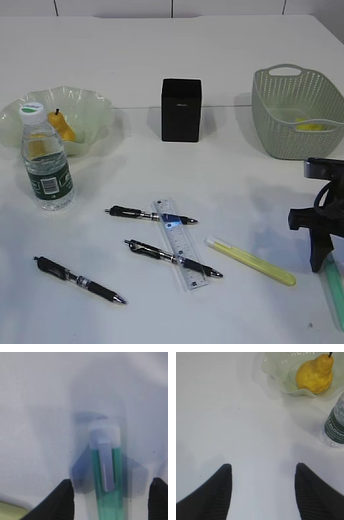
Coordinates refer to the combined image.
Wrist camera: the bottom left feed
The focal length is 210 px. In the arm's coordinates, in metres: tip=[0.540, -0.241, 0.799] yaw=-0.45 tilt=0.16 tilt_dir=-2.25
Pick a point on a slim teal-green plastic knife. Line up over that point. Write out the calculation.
Slim teal-green plastic knife: at (110, 496)
Spot straight below the gripper: (109, 484)
Error right in the picture ≈ 0.001 m
Error up in the picture ≈ -0.002 m
Picture right, in the arm's axes = (cos(yaw), sin(yaw)) = (cos(-0.45), sin(-0.45)) = (0.900, -0.435)
Picture up, in the arm's axes = (-sin(yaw), cos(yaw)) = (0.435, 0.900)
Move = error right * picture right + error up * picture up = 0.001 * (0.900, -0.435) + (-0.002) * (0.435, 0.900) = (0.000, -0.002) m
New position = tip + move = (0.540, -0.241) + (0.000, -0.002) = (0.540, -0.243) m
Distance to move = sqrt(0.000^2 + (-0.002)^2) = 0.002 m
Lined up before the move (within 0.02 m)? 0.002 < 0.02, so yes
